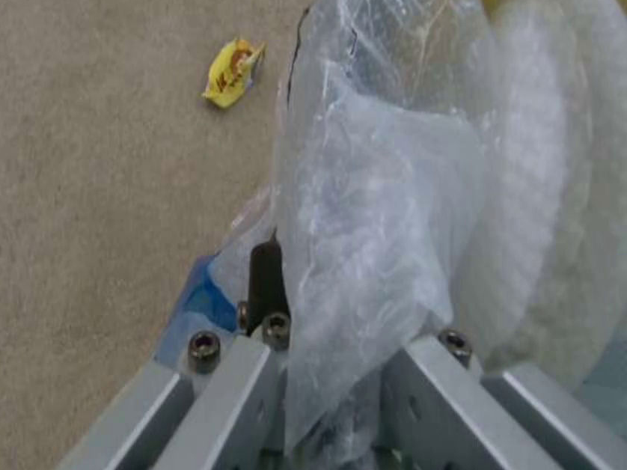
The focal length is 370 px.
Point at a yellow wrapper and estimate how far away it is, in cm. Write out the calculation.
Position in the image: (231, 72)
Endpoints: (210, 64), (252, 81)
Apparent size = sqrt((252 - 210)**2 + (81 - 64)**2) = 45 px
True size ~ 5.7 cm
Depth = focal length * true size / apparent size = 370 * 5.7 / 45 = 46.9 cm
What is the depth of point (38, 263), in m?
0.368
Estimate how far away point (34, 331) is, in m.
0.348
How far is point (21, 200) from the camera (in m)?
0.380
